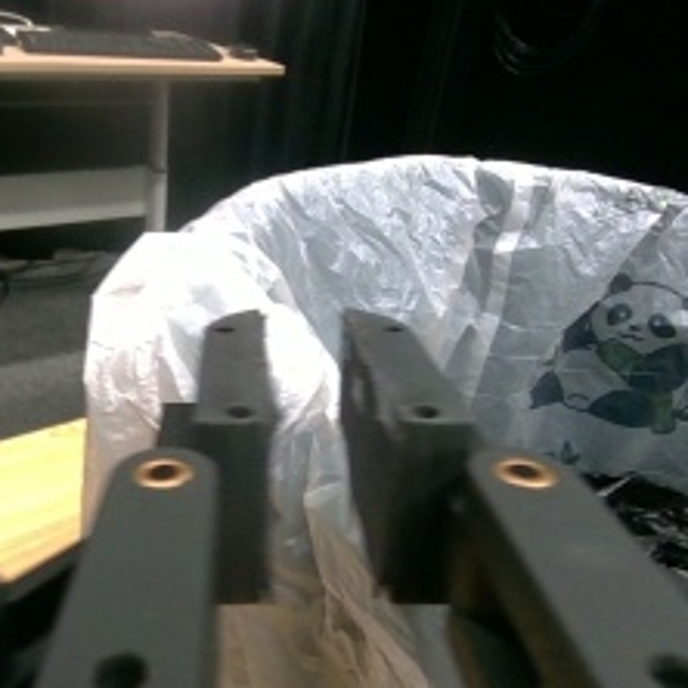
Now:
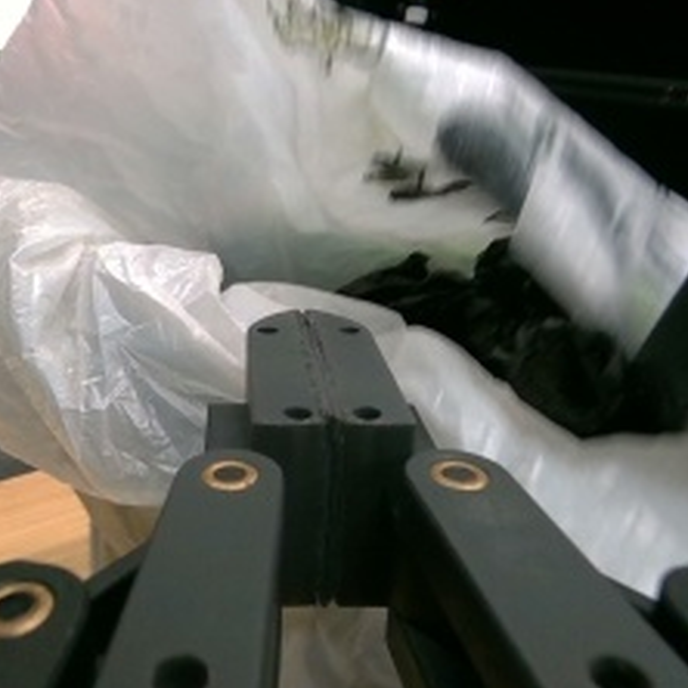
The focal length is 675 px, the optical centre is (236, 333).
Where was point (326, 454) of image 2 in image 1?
on the gripper
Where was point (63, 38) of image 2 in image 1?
out of view
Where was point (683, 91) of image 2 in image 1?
out of view
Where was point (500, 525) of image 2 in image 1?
on the gripper
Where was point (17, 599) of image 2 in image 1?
on the gripper
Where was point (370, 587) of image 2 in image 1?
on the gripper
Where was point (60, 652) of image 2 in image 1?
on the gripper
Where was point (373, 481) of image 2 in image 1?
on the gripper
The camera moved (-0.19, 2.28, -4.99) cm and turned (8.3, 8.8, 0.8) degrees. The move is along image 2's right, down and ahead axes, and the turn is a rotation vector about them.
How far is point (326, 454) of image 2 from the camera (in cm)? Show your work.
Match in image 1: it moves with the camera, so can't triangulate
Estimated depth ≈ 8.4 cm
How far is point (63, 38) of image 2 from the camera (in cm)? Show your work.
Match in image 1: out of view, so can't triangulate
Estimated depth ≈ 18.6 cm
